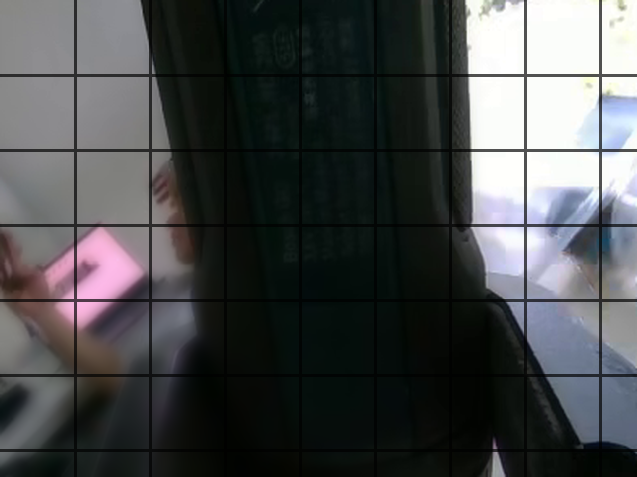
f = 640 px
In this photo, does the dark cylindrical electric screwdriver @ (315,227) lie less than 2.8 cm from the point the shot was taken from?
No.
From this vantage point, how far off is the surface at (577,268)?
46.0 cm.
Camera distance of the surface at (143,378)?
7.5 cm.
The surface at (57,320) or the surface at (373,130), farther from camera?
The surface at (57,320).
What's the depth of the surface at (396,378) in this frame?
7.2 cm.
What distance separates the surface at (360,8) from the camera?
6.2 cm.
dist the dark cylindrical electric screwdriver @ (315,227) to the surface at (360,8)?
2.2 cm.
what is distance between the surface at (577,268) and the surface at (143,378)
43.7 cm.
